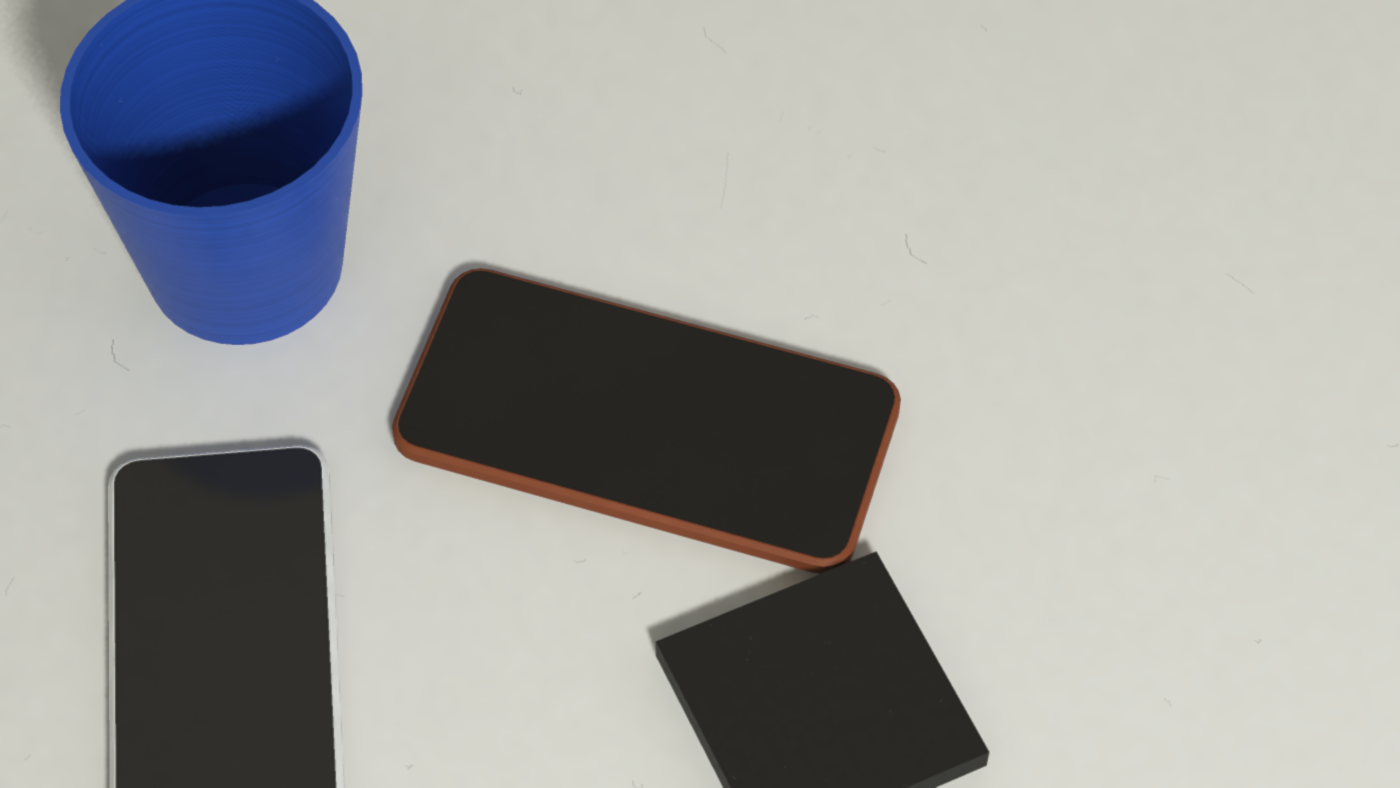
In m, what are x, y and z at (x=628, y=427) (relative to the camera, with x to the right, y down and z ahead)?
(-0.022, 0.010, 0.990)

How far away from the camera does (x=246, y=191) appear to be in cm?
104.1

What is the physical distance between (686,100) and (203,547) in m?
0.231

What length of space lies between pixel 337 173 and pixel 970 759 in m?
0.258

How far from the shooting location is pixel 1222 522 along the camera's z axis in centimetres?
98.5

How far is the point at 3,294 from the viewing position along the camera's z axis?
40.30 inches

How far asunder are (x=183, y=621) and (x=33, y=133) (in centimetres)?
19.9

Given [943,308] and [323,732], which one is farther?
[943,308]

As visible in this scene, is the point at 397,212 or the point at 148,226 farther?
the point at 397,212

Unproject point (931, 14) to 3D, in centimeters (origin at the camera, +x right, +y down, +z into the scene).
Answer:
(8.0, -13.1, 108.9)

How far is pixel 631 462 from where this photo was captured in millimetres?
984

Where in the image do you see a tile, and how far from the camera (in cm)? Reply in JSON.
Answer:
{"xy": [822, 689], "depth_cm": 94.2}

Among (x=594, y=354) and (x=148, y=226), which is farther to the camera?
(x=594, y=354)

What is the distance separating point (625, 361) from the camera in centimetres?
100.3

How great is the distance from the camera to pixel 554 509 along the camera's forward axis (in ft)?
3.229

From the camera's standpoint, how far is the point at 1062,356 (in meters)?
1.016

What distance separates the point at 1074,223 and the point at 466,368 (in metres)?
0.208

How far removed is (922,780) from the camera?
0.927 m

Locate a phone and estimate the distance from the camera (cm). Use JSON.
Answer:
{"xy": [649, 419], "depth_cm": 99.2}
